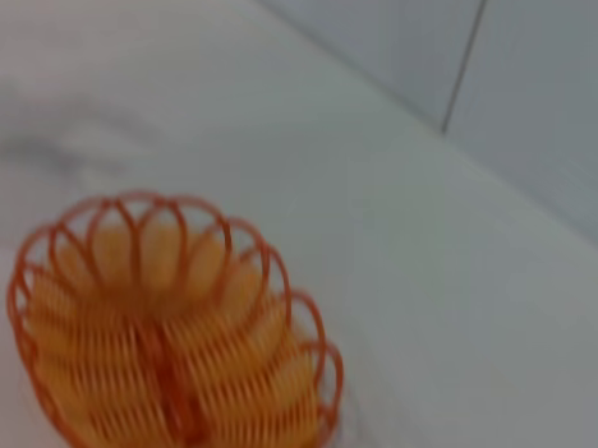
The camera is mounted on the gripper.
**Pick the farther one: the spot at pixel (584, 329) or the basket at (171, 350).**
The spot at pixel (584, 329).

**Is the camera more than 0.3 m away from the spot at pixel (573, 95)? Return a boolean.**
True

